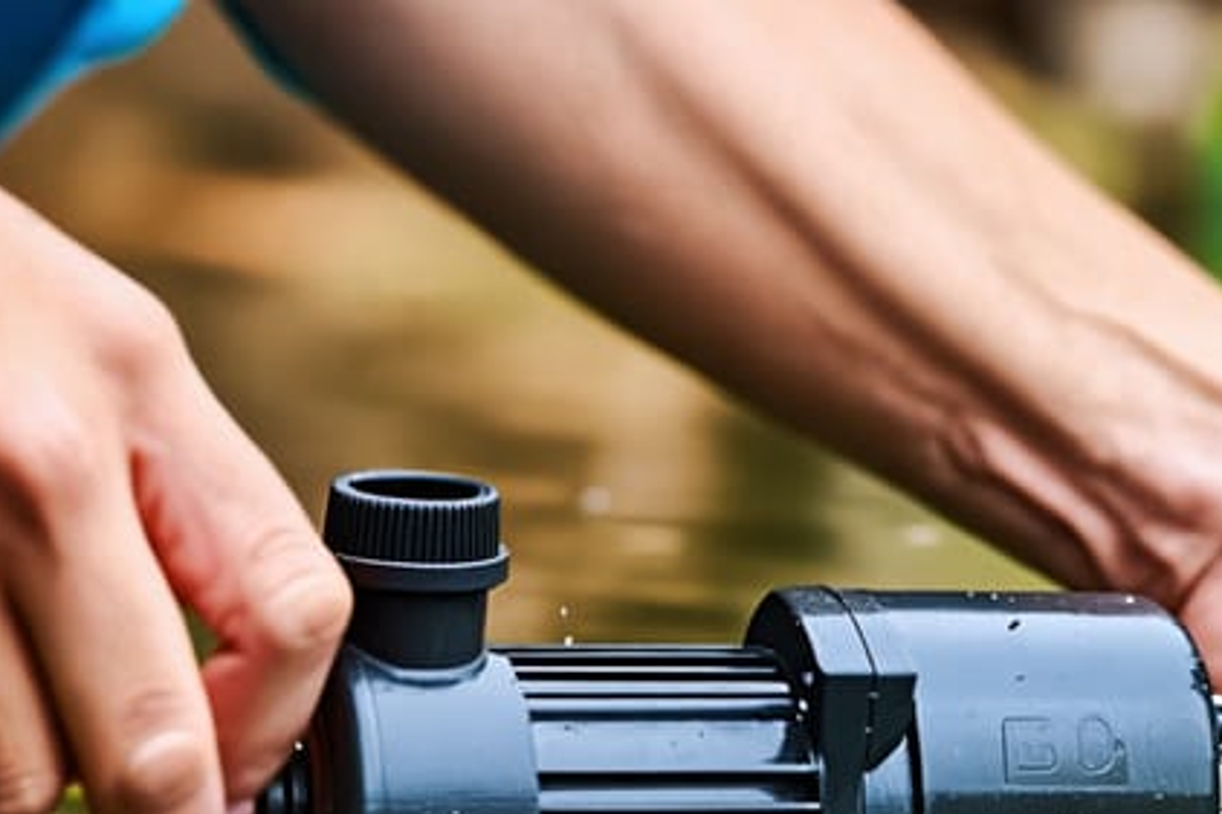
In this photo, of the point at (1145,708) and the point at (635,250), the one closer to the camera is the point at (1145,708).
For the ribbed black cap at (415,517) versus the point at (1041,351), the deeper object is the point at (1041,351).
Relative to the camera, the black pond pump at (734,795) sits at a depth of 96 cm.
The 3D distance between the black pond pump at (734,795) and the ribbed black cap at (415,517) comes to 8 cm.
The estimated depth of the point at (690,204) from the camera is 116 cm.
